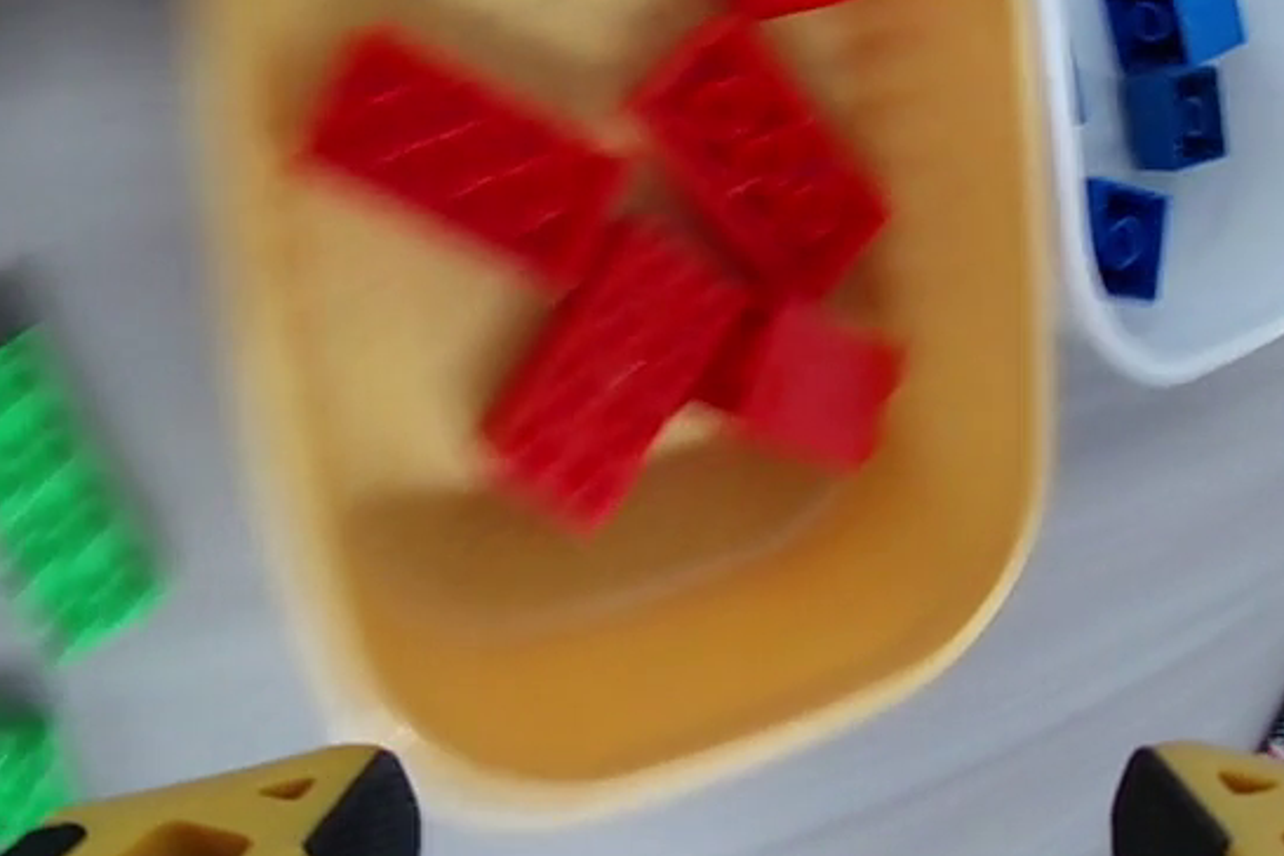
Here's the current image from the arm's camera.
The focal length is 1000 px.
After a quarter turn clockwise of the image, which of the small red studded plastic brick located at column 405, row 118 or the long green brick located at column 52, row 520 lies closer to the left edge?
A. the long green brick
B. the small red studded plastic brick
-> A. the long green brick
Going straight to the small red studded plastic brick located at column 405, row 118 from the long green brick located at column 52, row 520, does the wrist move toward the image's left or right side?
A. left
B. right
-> B. right
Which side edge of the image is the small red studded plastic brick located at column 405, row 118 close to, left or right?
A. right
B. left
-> B. left
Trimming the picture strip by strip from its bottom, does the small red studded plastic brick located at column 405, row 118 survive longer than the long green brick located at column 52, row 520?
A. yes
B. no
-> A. yes
